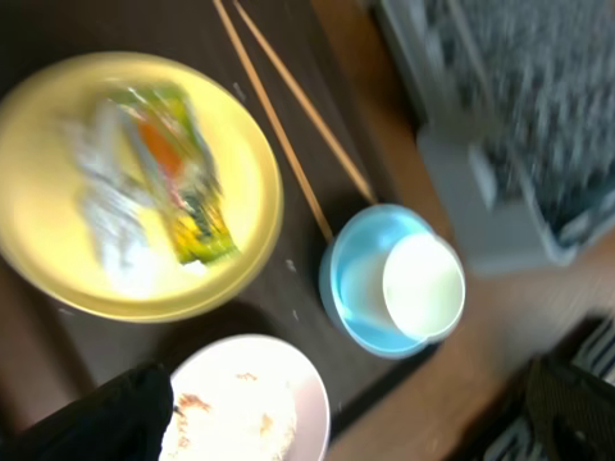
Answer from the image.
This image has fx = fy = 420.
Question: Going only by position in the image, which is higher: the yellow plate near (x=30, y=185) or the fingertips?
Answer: In the image, the yellow plate near (x=30, y=185) appears higher than the fingertips.

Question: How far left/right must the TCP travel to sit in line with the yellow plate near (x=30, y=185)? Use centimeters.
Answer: For the yellow plate near (x=30, y=185): 20.0cm to the left.

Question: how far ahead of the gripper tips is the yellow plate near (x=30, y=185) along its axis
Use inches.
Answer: Estimated 7.0in.

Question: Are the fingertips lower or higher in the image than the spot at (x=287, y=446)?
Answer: The fingertips are higher in the image.

